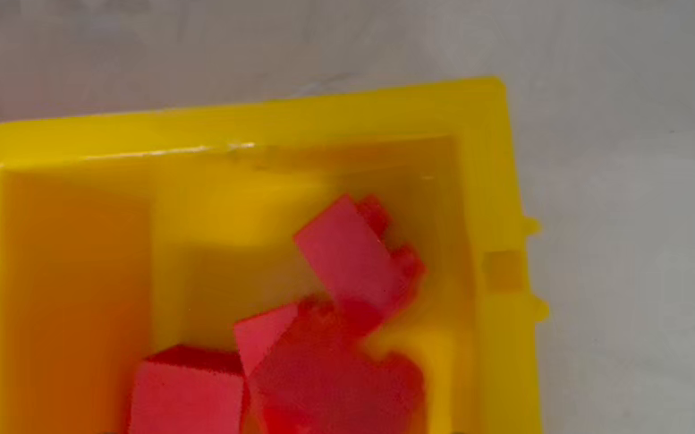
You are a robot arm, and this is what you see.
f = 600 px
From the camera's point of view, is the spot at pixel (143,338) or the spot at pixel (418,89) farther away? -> the spot at pixel (143,338)
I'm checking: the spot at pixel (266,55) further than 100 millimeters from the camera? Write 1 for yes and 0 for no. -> 1
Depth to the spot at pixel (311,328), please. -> 163 millimeters
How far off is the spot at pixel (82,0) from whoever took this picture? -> 212 millimeters
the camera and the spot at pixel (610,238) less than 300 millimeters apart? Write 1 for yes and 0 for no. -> 1
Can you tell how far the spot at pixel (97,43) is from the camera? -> 210 millimeters
